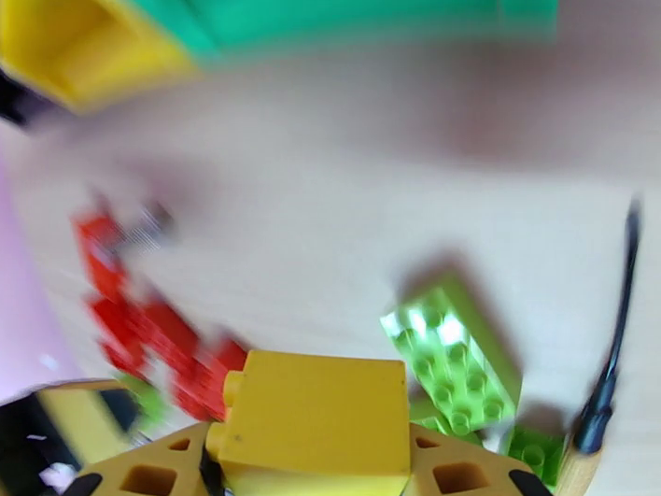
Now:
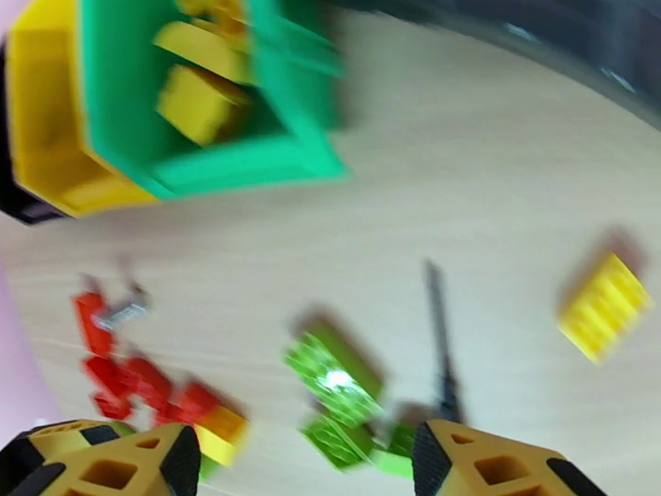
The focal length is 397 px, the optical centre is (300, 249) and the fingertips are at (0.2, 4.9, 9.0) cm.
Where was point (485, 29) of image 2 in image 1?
out of view
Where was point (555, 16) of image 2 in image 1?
out of view
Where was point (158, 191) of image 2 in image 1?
[195, 41]
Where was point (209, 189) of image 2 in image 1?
[287, 38]
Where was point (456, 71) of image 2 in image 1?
out of view
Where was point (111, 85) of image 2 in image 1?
out of view
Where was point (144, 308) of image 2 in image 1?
[167, 235]
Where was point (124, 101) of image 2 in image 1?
out of view
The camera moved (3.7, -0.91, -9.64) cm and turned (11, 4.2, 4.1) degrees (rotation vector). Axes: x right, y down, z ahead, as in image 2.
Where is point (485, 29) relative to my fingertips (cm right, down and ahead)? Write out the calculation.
In image 1: out of view, so can't triangulate
Estimated depth ≈ 11.7 cm
Right of the camera ≈ 7.0 cm
Down from the camera ≈ -8.3 cm
Offset = (right, down, depth) - fingertips = (7.0, -8.3, 11.7) - (0.2, 4.9, 9.0) = (6.8, -13.2, 2.7) cm
Between the fingers? no
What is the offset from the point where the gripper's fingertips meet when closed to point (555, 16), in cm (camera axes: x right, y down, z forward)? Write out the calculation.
In image 1: out of view, so can't triangulate
Estimated depth ≈ 9.3 cm
Right of the camera ≈ 8.8 cm
Down from the camera ≈ -8.0 cm
Offset = (right, down, depth) - fingertips = (8.8, -8.0, 9.3) - (0.2, 4.9, 9.0) = (8.6, -12.9, 0.3) cm
Between the fingers? no
